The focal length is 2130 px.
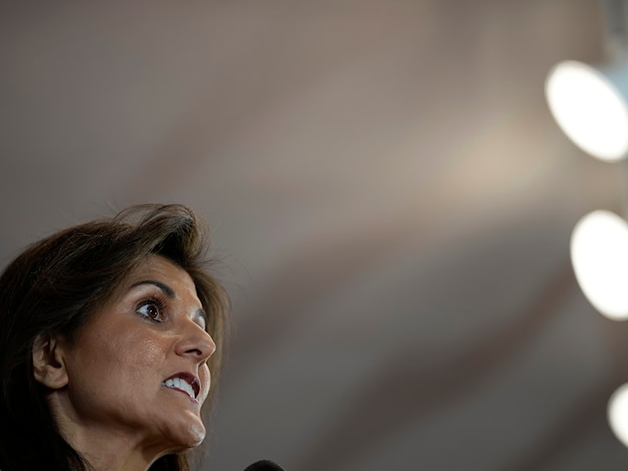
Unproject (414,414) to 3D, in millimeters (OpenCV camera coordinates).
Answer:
(325, 578, 6883)

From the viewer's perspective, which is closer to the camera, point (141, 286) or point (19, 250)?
point (141, 286)

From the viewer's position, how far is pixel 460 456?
23.5ft

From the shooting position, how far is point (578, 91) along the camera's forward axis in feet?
14.2

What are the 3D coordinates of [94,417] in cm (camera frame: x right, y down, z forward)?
(-29, 24, 287)

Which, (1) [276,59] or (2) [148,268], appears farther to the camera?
(1) [276,59]

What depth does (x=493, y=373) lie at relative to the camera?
6.65 m

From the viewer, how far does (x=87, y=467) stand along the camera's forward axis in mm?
2823

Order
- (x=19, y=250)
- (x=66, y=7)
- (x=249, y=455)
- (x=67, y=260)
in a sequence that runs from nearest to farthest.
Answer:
(x=67, y=260) < (x=66, y=7) < (x=19, y=250) < (x=249, y=455)

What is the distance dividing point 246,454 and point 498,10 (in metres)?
2.59

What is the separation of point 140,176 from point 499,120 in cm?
90

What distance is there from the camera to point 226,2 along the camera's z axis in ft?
15.3

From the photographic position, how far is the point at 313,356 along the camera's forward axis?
6.41 meters

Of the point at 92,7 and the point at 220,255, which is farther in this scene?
the point at 220,255

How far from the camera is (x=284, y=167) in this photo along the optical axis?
538 centimetres

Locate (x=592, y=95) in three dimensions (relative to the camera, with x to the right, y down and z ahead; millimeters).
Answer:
(565, -285, 4327)

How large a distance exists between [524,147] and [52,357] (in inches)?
103

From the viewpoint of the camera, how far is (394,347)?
6.43 m

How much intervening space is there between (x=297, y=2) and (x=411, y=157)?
798 millimetres

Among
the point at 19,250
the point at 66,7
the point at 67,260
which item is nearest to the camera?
the point at 67,260

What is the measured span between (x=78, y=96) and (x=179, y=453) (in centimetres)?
192

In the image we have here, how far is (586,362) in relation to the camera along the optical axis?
6565 millimetres

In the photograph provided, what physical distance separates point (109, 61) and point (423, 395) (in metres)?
2.28
